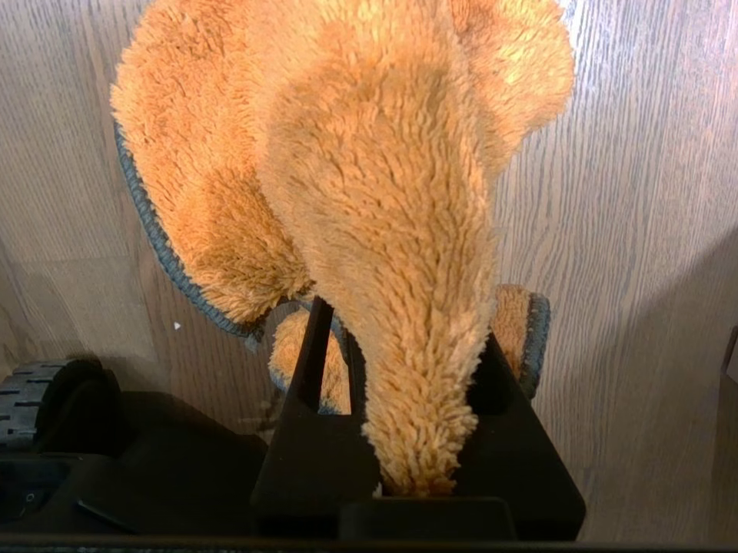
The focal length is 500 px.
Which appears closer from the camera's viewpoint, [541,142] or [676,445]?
[541,142]

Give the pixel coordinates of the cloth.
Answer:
(347,170)

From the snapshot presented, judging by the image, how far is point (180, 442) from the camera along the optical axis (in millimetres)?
510

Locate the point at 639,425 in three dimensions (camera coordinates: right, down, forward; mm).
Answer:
(314, 174, 587)

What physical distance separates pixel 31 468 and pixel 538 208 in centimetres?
47.8

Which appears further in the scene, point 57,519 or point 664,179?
point 664,179

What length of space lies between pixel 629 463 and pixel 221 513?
1.578 feet

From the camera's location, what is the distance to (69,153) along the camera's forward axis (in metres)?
0.439

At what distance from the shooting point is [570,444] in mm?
593

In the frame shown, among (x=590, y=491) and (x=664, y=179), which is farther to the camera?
(x=590, y=491)

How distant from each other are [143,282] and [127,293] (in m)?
0.023

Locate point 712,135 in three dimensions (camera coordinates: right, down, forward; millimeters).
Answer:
(307, -127, 451)

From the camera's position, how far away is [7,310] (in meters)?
0.502

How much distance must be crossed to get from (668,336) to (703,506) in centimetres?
27.9

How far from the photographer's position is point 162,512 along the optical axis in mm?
367

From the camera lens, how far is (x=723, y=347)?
1.785 feet

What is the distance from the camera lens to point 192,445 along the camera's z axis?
51.6cm

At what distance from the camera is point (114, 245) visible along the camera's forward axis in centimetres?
47.5
